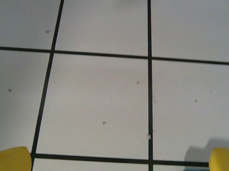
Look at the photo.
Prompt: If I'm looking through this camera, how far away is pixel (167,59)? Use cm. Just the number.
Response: 18.7

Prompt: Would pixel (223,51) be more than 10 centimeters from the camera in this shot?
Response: yep

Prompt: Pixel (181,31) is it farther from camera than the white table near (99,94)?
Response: yep

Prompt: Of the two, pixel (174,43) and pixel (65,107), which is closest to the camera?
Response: pixel (65,107)

